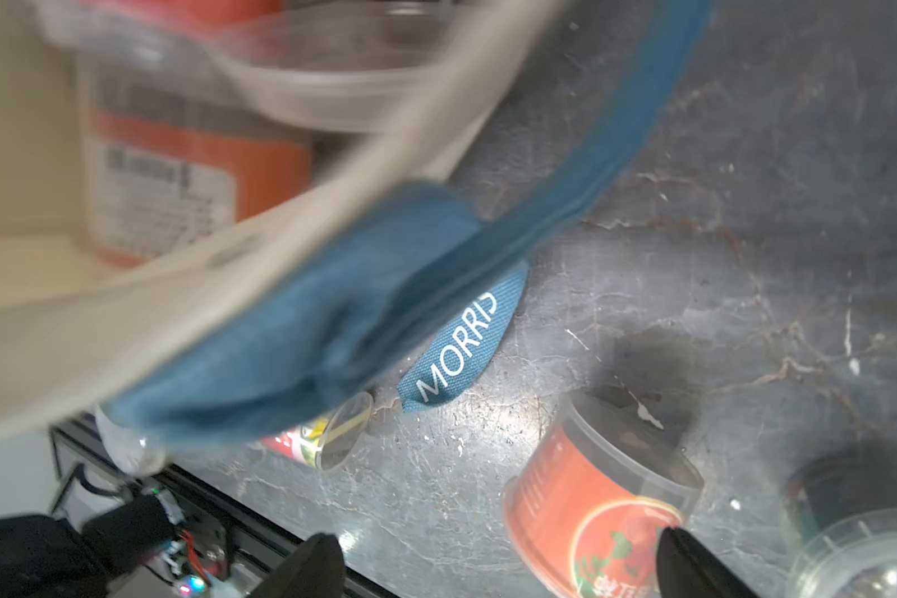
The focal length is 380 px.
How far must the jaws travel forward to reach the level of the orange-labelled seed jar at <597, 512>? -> about 3.1 centimeters
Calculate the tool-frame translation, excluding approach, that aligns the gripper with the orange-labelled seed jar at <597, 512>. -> 3.4 centimeters right, 2.4 centimeters down
